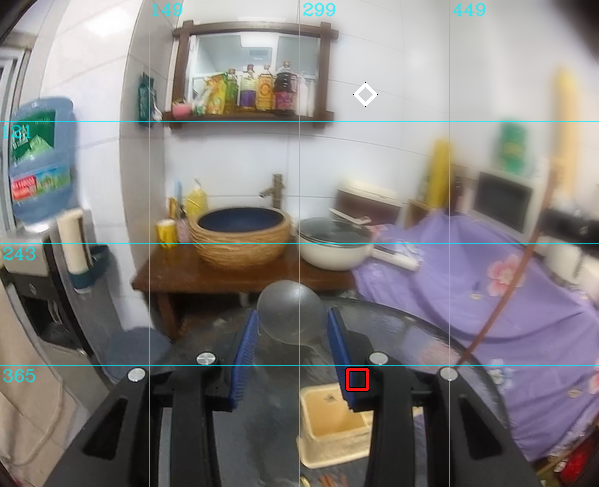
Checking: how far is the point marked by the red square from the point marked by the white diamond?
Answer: Best guess: 127 centimetres.
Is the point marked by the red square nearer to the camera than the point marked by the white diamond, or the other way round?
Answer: The closer one is the point marked by the red square.
